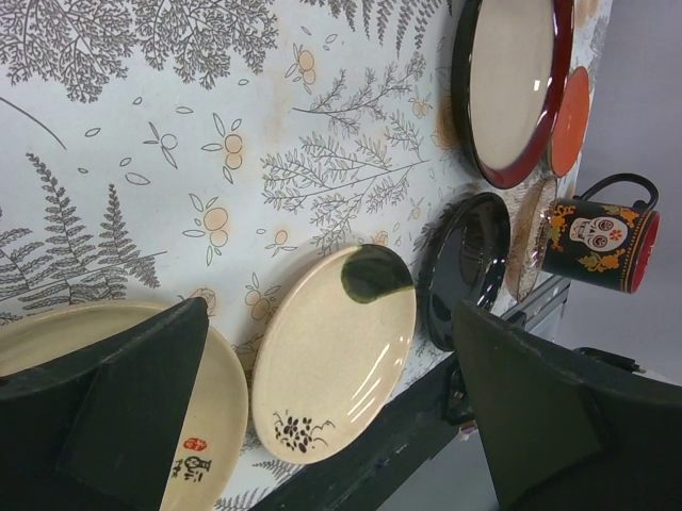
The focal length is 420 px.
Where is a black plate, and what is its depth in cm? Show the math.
Pixel: (465, 265)
Endpoints: (430, 339), (500, 199)
Size in the image = √((500 − 430)² + (339 − 199)²) = 157 px
Physical size ≈ 14.5 cm
Depth = focal length × physical size ÷ size in the image = 420 × 14.5 ÷ 157 = 38.8 cm
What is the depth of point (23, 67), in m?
0.136
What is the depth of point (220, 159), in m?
0.194
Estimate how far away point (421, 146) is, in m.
0.306
